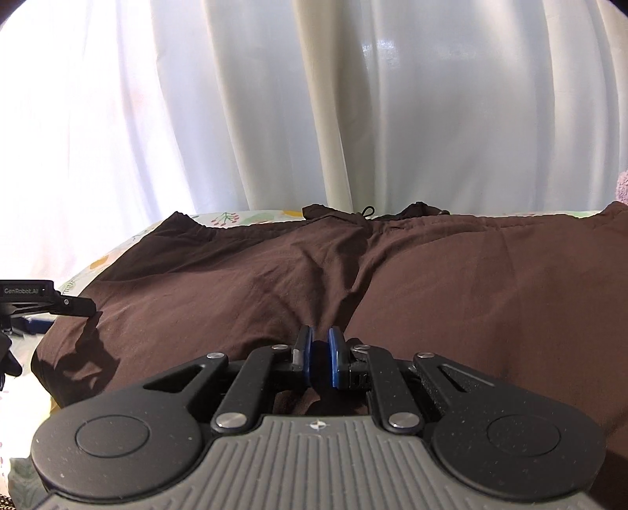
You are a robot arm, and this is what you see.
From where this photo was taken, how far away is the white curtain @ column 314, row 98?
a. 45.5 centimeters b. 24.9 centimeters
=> a
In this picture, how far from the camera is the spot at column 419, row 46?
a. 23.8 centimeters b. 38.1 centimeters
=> b
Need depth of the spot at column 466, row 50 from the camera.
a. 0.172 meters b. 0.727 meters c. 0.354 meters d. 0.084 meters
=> c
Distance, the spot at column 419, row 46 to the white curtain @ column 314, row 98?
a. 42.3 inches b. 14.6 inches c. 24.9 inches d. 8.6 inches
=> d
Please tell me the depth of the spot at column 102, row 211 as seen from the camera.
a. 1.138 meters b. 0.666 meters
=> b
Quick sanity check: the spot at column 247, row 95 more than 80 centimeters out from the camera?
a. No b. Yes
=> a
